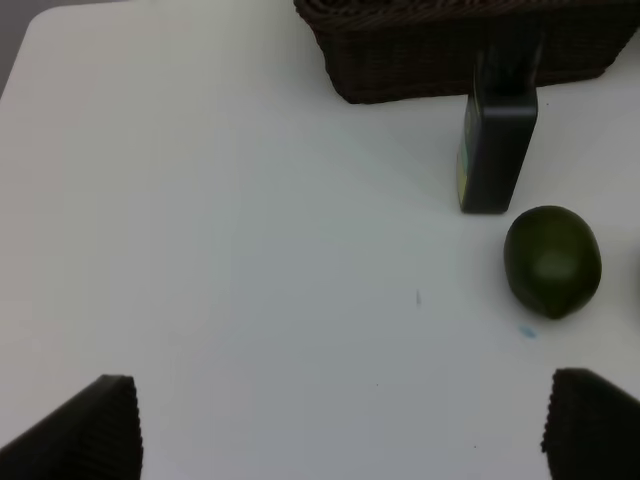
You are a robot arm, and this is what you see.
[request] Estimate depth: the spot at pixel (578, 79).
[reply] roughly 20.4in
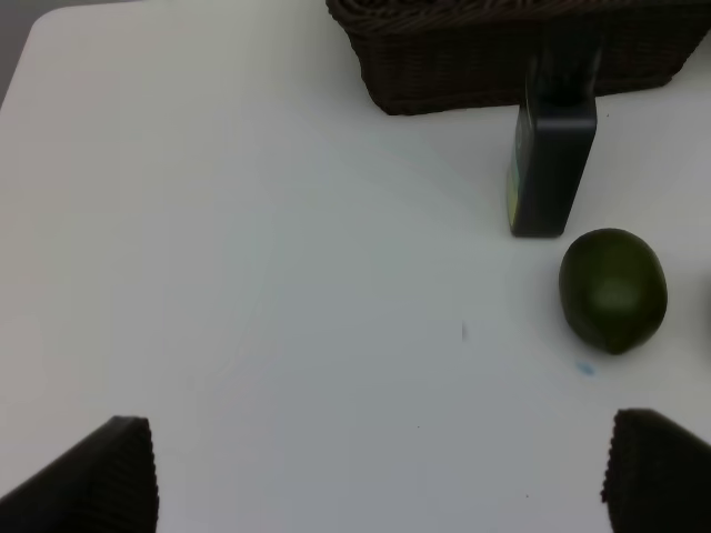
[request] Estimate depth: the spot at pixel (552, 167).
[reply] roughly 15.3in
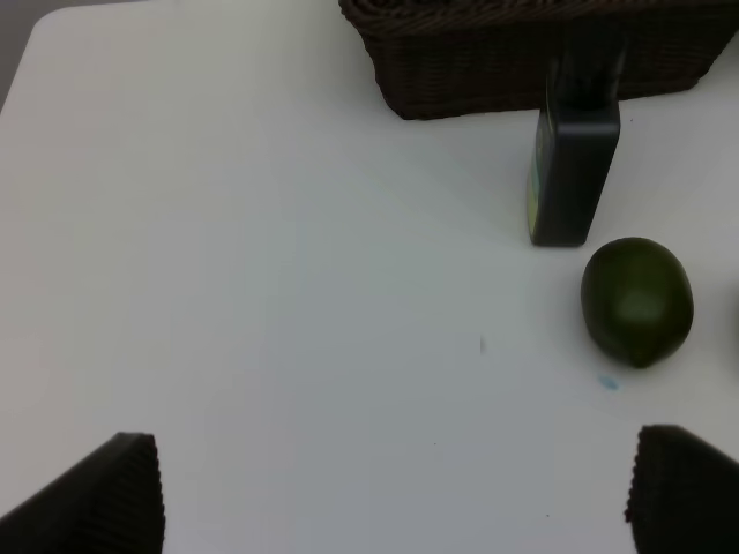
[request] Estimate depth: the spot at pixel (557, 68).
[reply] roughly 14.7in
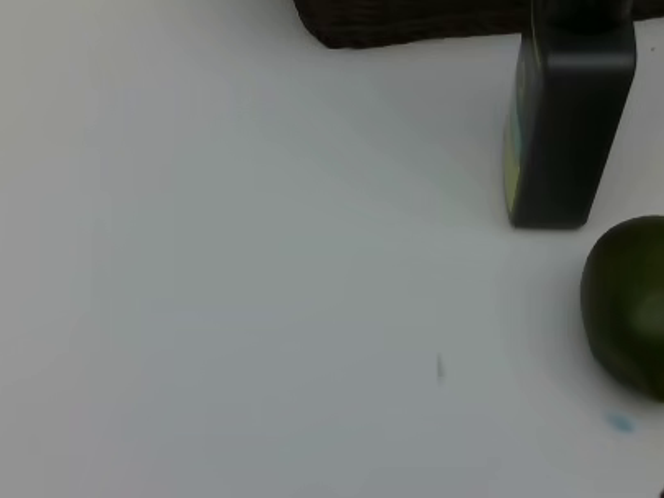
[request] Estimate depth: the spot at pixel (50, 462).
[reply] roughly 15.1in
